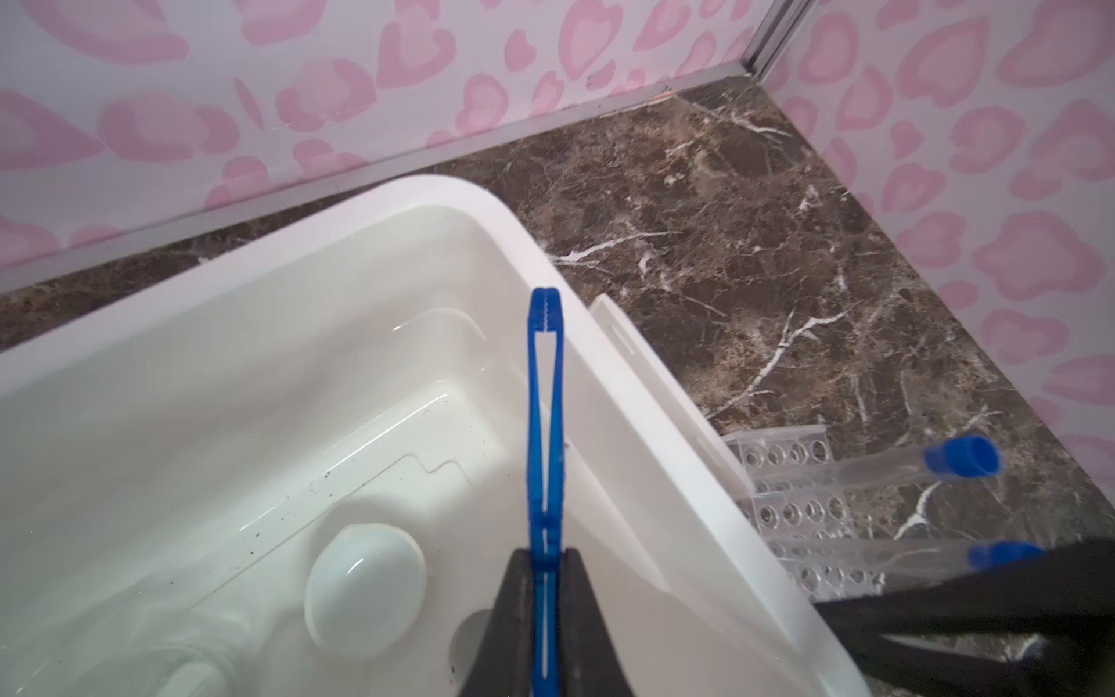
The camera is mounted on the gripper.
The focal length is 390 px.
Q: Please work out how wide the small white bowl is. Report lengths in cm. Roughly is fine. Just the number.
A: 7
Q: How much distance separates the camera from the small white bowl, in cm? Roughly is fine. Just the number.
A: 24
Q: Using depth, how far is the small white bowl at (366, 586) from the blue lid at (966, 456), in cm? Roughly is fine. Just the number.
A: 31
